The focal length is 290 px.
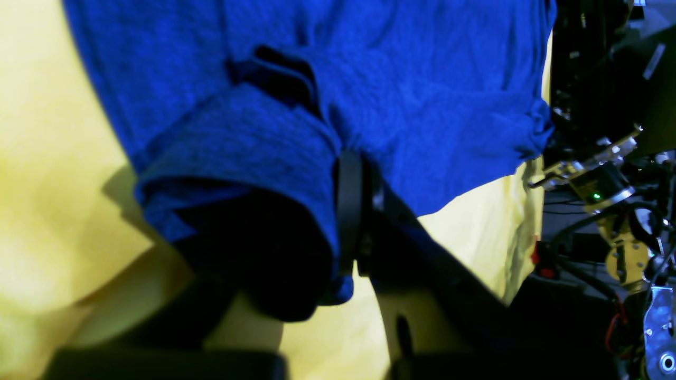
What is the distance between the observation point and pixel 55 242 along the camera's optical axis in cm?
7.3

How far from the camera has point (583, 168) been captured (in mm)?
369

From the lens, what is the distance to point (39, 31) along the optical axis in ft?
0.22

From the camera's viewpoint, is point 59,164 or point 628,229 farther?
point 628,229

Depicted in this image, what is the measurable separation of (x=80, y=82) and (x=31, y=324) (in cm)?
6.3

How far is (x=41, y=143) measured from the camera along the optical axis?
0.07 metres

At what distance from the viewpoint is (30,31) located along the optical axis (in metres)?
0.07

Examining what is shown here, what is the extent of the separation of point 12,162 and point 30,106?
1.4 cm

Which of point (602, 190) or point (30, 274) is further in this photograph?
point (602, 190)

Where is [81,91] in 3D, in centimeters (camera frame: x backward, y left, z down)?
(-7.4, 6.8, -2.6)

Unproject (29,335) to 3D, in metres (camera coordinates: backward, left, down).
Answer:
(-0.070, 0.080, 0.036)

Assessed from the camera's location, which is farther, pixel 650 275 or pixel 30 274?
pixel 650 275

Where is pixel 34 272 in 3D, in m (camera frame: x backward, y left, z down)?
(-0.070, 0.078, 0.020)

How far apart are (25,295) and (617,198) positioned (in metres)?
0.51

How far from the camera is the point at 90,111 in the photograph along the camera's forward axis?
0.07 meters

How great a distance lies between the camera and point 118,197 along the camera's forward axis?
0.08m

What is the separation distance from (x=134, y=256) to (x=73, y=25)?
62 mm

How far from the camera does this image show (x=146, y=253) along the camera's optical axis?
82 millimetres

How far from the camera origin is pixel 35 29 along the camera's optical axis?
0.07 metres

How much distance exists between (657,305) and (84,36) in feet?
1.73
